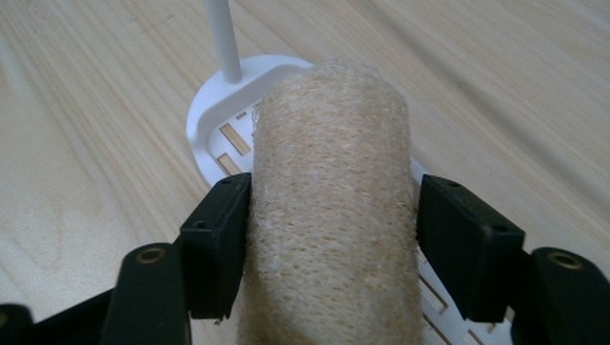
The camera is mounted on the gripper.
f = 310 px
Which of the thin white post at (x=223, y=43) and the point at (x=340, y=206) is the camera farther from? the thin white post at (x=223, y=43)
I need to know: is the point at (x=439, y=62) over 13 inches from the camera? no
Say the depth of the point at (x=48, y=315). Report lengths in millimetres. 107 millimetres
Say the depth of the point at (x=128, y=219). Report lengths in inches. 4.8 inches
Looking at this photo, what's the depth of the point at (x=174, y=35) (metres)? 0.155 metres
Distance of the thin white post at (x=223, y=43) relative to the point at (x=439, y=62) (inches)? 4.4 inches
